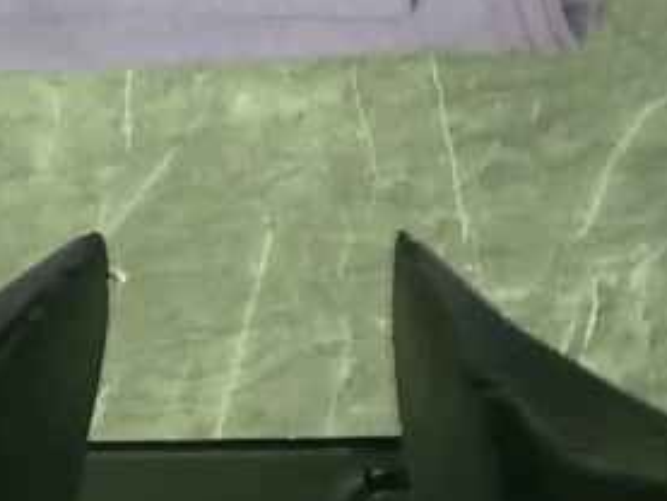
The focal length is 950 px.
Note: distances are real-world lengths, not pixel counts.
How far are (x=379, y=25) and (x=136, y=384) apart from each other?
0.534ft

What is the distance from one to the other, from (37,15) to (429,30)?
113 mm

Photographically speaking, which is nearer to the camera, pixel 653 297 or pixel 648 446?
pixel 648 446

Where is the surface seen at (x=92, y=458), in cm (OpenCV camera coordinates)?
(-9.0, 7.7, 35.9)

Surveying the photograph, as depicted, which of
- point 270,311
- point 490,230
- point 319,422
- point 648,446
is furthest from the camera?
point 319,422

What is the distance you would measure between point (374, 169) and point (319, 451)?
0.117 metres

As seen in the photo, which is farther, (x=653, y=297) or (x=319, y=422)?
(x=319, y=422)

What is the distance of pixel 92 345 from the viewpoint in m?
0.140

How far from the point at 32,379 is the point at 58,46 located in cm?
18.4

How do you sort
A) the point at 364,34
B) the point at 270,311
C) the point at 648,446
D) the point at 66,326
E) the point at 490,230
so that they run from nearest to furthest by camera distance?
the point at 648,446 < the point at 66,326 < the point at 364,34 < the point at 490,230 < the point at 270,311

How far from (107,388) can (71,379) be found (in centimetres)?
22.5

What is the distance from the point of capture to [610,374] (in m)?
0.316

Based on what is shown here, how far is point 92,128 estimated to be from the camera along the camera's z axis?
11.17 inches

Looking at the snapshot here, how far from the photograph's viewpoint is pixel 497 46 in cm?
24.3

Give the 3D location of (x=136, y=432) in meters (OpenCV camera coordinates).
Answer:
(-0.073, 0.066, 0.353)

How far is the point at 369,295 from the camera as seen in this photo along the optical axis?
308 mm

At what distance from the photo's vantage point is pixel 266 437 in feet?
1.140

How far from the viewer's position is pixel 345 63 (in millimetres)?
264

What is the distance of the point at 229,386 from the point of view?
13.22 inches

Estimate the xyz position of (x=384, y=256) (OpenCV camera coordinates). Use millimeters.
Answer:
(15, 1, 299)

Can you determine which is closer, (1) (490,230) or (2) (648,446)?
(2) (648,446)

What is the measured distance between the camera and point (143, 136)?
28.3 centimetres

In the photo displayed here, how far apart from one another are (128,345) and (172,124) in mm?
90
